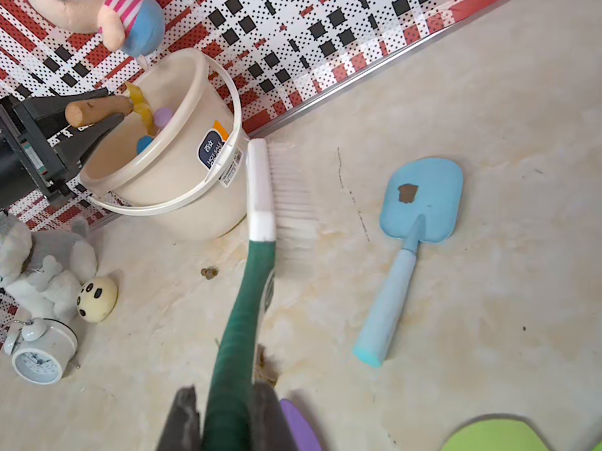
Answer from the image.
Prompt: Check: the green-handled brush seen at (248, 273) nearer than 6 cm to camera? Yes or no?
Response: no

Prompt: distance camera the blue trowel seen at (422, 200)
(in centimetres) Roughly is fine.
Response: roughly 43 cm

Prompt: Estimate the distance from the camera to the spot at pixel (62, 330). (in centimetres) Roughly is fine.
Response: roughly 55 cm

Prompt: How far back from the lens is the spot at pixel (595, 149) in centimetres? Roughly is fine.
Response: roughly 38 cm

